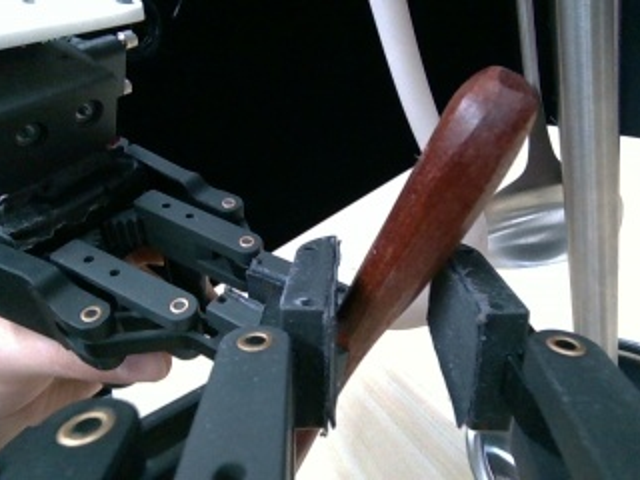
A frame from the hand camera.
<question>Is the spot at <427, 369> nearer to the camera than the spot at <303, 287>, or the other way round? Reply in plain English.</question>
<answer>Should be the spot at <303, 287>.</answer>
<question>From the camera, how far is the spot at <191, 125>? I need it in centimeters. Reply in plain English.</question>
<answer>It's about 101.7 centimetres away.</answer>
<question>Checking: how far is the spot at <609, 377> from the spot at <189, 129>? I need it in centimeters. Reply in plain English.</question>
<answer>It's about 105.6 centimetres.</answer>
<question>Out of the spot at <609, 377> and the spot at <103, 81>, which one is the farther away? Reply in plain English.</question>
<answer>I'd go with the spot at <103, 81>.</answer>
